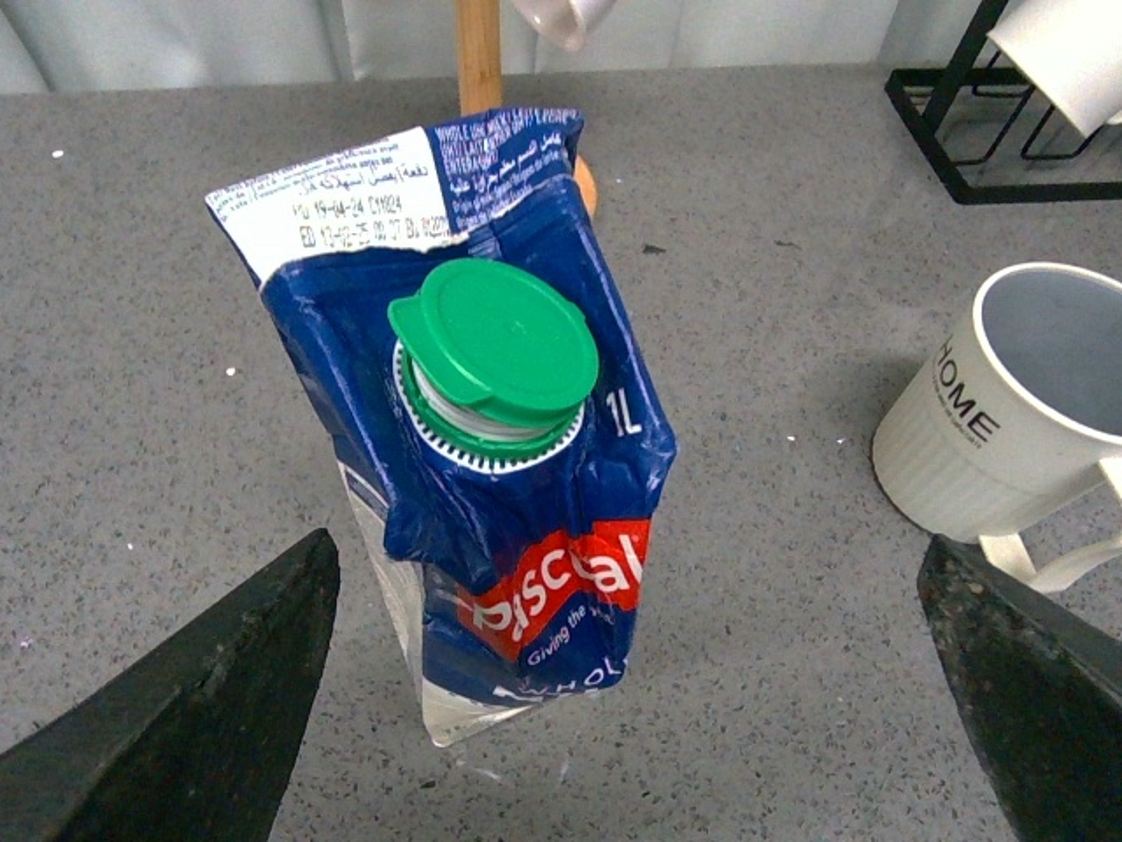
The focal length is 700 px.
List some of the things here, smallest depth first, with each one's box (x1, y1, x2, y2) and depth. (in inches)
blue moscas pouch: [207, 109, 675, 746]; 4.6 in
white mug: [873, 263, 1122, 593]; 9.4 in

